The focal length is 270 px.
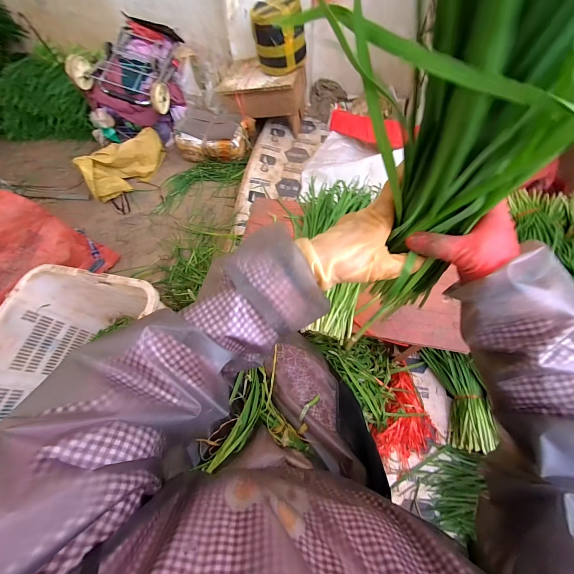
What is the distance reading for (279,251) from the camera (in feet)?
0.871

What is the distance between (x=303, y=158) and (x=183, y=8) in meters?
1.118

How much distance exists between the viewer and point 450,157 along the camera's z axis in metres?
0.178

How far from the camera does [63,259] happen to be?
44.64 inches

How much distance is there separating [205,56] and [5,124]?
135.1cm

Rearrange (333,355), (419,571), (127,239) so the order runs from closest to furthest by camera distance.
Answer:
(419,571)
(333,355)
(127,239)

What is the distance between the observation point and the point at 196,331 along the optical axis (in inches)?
9.89

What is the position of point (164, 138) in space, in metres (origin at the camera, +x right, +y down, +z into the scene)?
(-0.736, -0.896, 1.598)

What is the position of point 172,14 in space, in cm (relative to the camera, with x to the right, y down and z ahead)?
(-65.6, -156.0, 151.8)

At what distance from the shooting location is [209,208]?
1357 mm

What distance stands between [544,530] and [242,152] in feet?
5.124

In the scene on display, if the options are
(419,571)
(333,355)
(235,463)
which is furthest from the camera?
(333,355)

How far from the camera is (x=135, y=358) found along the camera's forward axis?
24.2 centimetres

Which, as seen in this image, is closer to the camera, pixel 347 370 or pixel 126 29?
pixel 347 370

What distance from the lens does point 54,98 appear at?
154.9cm

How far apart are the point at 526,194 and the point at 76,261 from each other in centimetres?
194.0

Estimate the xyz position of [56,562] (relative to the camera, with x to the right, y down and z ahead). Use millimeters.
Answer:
(-129, 154, 148)

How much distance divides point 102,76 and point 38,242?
3.053ft

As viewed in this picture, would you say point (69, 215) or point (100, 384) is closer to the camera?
point (100, 384)

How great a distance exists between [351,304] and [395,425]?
45.3 cm

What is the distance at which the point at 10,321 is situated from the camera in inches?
30.33

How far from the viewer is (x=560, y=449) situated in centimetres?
22.8

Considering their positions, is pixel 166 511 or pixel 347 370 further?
pixel 347 370
